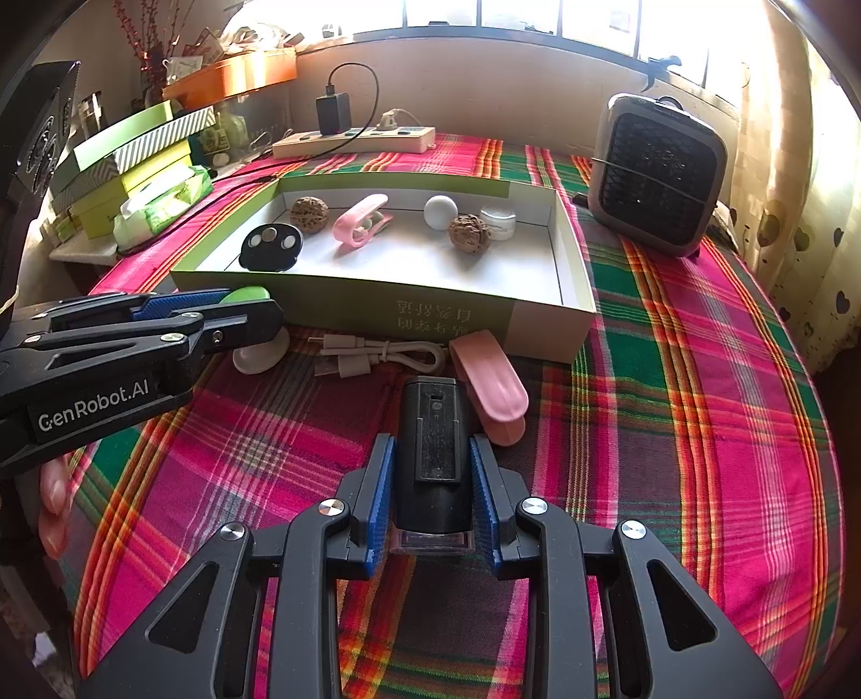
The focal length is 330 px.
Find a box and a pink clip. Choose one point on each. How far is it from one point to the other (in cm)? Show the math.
Box: pixel (408, 285), depth: about 13.7 cm
Pink clip: pixel (494, 389), depth: about 12.2 cm
Offset in the image plane: about 5.4 cm
Depth offset = 13.7 - 12.2 = 1.5 cm
Straight-line distance = sqrt(offset in the image plane^2 + depth offset^2) = sqrt(5.4^2 + 1.5^2) = 5.6 cm
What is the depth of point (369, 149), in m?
0.39
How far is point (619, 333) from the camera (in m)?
0.17
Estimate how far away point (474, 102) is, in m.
0.46
